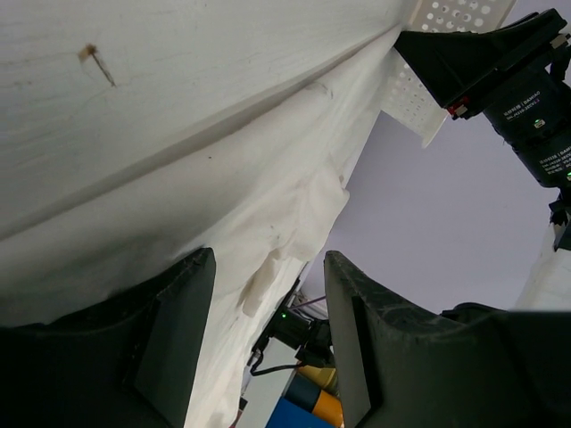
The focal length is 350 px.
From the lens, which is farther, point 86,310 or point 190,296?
point 190,296

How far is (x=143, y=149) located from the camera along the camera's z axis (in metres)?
0.084

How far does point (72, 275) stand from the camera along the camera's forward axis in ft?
0.270

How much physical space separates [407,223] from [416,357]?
0.795 meters

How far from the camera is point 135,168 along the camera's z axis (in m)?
0.086

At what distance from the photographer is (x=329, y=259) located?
13.0 centimetres

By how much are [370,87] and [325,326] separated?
480 mm

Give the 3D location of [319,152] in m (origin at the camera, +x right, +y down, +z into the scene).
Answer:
(0.031, -0.048, 0.263)

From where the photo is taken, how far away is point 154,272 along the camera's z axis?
121 mm

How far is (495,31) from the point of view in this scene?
0.287 m

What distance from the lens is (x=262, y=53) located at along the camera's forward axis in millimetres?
117

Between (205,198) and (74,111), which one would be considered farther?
(205,198)

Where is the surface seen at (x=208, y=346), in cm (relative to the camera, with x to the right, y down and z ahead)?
(-5.0, 9.2, 24.8)

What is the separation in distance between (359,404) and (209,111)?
0.288 feet

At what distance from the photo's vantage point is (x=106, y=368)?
2.44 inches

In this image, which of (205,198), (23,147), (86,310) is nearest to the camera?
(23,147)

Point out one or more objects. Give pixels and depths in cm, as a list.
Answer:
- cream cloth [268,178]: 18.2 cm

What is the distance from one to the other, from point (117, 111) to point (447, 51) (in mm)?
324
